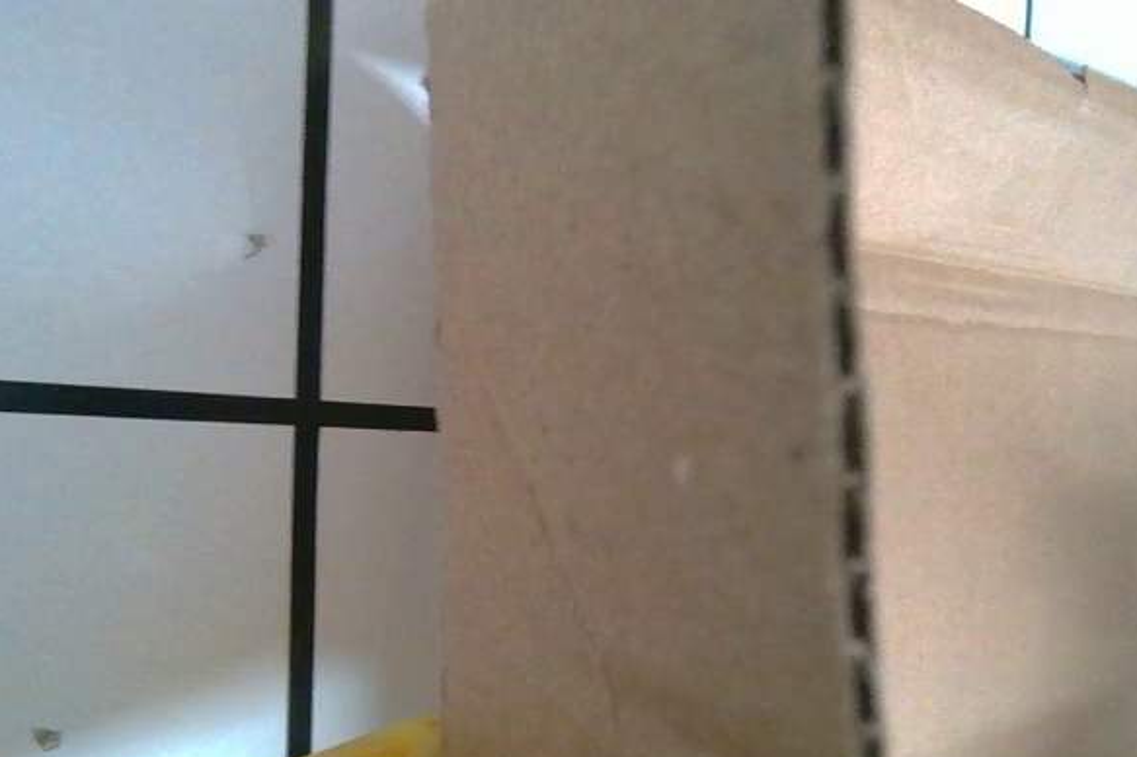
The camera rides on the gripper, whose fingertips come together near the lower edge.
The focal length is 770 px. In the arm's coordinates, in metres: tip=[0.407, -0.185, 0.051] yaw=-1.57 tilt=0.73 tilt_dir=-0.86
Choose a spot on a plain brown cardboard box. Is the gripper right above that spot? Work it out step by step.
Plain brown cardboard box: pixel (656, 752)
Going straight down, the gripper lands at: (426, 676)
Offset right in the picture ≈ -0.015 m, ignoring height (the point only appears right of the landing spot because of the viewpoint)
Offset up in the picture ≈ 0.014 m, ignoring height (the point only appears below the landing spot because of the viewpoint)
Picture right, in the arm's axes = (cos(yaw), sin(yaw)) = (cos(-1.57), sin(-1.57)) = (0.001, -1.000)
Picture up, in the arm's axes = (-sin(yaw), cos(yaw)) = (1.000, 0.001)
Move = offset right × picture right + offset up × picture up = -0.015 × (0.001, -1.000) + 0.014 × (1.000, 0.001) = (0.014, 0.015) m
New position = tip + move = (0.407, -0.185) + (0.014, 0.015) = (0.421, -0.170) m
Distance to move = √(0.014² + 0.015²) = 0.021 m
Lined up (within 0.02 m)? 0.021 ≥ 0.02, so no
